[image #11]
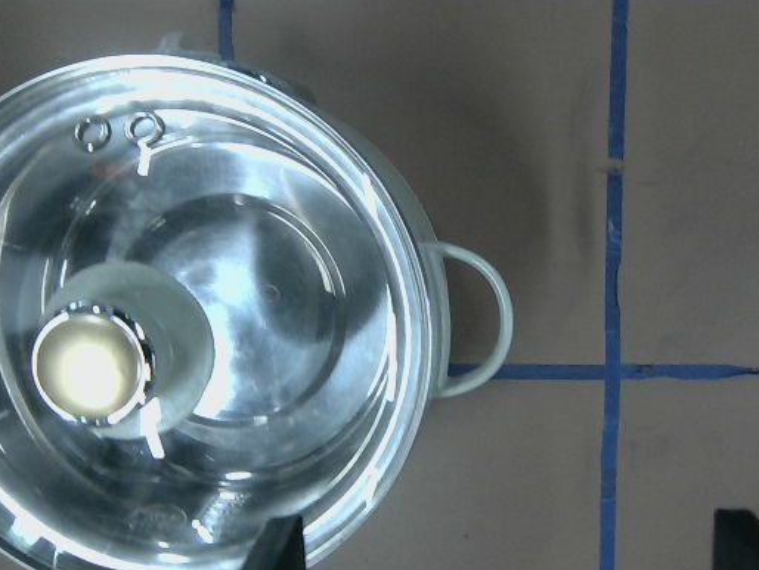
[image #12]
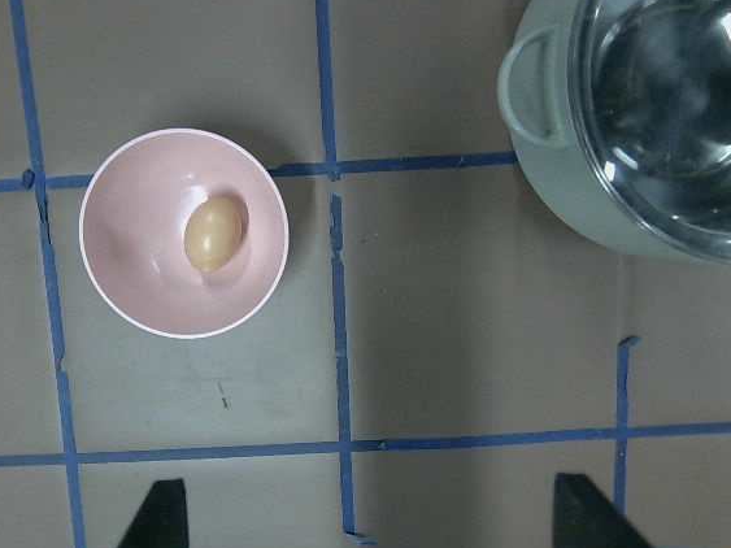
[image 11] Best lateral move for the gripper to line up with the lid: left.
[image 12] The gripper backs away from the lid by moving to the left.
